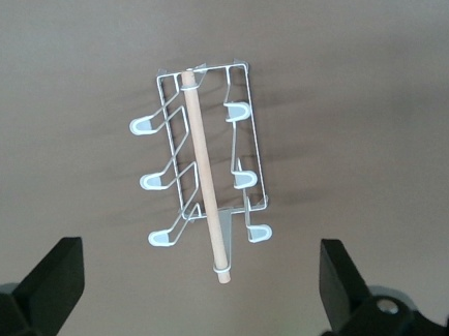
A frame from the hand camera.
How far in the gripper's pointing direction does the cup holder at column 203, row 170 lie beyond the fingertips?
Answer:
27.1 cm
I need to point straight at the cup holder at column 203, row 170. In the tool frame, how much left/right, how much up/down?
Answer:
1.6 cm left, 2.5 cm down
